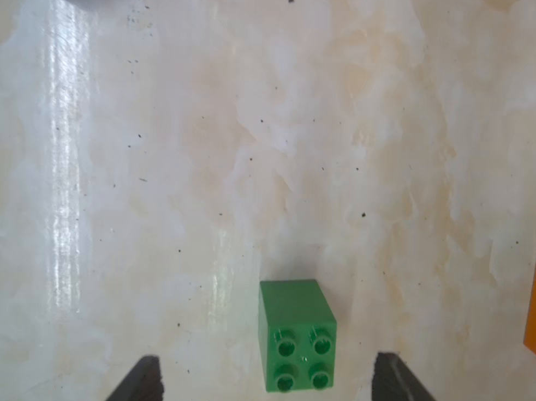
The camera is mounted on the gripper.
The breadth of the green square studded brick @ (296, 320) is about 35 mm.
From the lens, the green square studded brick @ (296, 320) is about 165 mm away.
